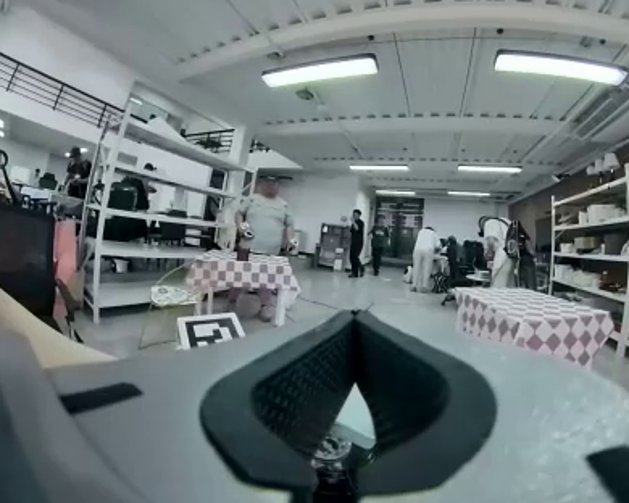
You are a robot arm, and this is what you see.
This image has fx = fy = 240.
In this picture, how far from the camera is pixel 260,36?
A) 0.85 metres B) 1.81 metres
B
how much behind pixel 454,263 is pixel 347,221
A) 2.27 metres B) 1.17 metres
A
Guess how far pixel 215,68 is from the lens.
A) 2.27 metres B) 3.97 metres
A
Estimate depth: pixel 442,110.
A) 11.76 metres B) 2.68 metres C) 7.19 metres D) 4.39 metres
B
